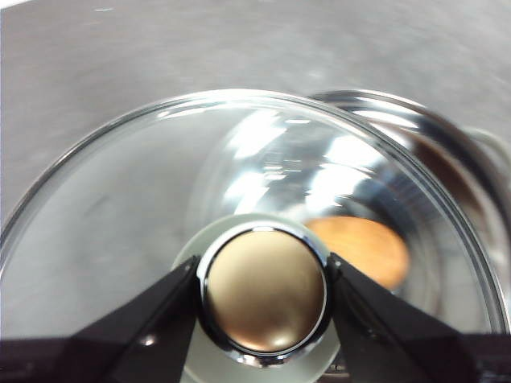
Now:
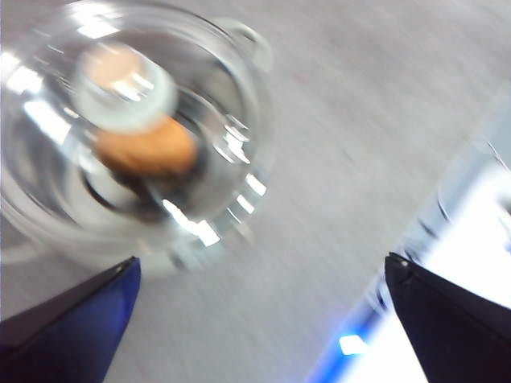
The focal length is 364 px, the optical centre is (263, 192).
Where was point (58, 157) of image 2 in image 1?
hidden
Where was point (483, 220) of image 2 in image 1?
out of view
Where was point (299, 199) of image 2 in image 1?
hidden
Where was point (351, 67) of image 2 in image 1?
out of view
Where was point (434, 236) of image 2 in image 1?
out of view
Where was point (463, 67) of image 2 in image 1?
out of view
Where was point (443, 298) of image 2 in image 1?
on the gripper
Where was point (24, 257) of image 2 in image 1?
hidden
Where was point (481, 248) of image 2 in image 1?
out of view
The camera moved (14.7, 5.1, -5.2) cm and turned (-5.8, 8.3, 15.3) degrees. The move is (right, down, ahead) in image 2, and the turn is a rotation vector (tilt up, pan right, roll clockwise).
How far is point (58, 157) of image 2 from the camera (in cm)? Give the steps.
Same point in image 1: hidden, so can't triangulate
Depth by eye ≈ 33.1 cm
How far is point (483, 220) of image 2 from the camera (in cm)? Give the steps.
Same point in image 1: out of view, so can't triangulate
Depth by eye ≈ 48.1 cm
